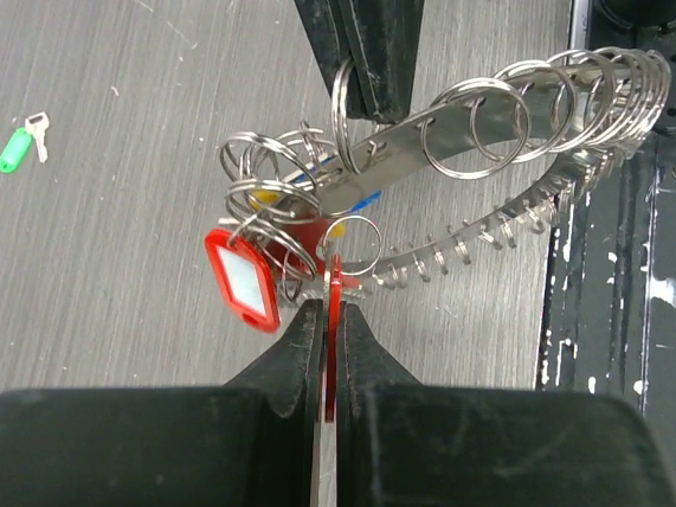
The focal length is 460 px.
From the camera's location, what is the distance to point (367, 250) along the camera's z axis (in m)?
0.354

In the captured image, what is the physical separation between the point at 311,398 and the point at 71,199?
43.2 centimetres

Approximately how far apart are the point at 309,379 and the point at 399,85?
57mm

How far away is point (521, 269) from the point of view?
0.327 meters

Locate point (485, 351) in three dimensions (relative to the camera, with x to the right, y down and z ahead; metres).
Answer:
(0.103, 0.068, 0.321)

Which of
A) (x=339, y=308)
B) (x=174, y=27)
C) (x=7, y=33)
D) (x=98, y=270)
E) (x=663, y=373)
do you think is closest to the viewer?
(x=339, y=308)

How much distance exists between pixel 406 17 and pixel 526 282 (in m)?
0.278

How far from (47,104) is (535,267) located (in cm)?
47.4

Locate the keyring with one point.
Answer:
(475,127)

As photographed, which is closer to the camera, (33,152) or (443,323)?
(443,323)

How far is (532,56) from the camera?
14.00 inches

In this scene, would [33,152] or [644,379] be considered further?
[33,152]

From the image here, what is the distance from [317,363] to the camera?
97mm

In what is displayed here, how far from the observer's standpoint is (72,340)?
397mm

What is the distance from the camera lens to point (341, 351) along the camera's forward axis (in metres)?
0.100

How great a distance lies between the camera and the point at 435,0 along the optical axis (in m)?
0.383

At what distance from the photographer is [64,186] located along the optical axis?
0.431 meters

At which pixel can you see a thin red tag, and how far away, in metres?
[333,291], 0.130 metres

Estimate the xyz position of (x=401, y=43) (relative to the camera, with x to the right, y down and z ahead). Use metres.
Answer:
(0.011, -0.037, 0.083)
